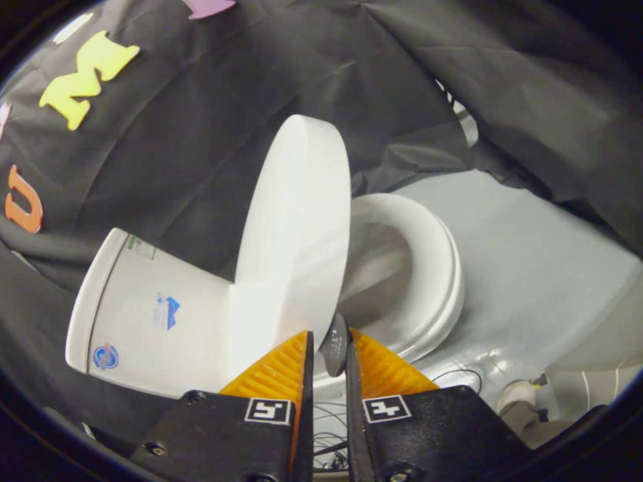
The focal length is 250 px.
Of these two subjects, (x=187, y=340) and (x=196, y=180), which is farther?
(x=196, y=180)

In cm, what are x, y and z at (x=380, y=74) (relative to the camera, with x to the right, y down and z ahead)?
(19.6, -64.1, 63.0)

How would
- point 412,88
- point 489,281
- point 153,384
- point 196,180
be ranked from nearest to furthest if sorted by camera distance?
point 153,384, point 489,281, point 412,88, point 196,180

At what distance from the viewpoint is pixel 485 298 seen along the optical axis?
0.504 m

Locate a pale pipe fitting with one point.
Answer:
(516, 396)

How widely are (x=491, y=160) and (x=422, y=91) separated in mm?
367

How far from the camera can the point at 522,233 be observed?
51.9 centimetres

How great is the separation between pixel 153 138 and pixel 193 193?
0.991 feet

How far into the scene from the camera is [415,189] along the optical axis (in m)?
0.894

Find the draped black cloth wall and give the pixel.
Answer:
(290, 70)

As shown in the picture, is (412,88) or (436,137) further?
(436,137)

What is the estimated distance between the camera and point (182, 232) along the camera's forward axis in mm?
937

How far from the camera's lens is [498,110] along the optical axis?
415 millimetres

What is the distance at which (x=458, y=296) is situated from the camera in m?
0.287

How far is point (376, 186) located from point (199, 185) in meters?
0.741

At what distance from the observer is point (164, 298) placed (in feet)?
1.342

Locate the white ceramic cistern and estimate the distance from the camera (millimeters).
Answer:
[151, 315], 358 millimeters

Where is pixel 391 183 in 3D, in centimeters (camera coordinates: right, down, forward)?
(29.9, -28.4, 100.6)

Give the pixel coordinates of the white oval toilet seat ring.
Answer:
(435, 276)

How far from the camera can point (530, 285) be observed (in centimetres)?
43.4

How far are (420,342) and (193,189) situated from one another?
0.909 metres

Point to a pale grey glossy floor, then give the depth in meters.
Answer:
[535, 262], 0.452 meters
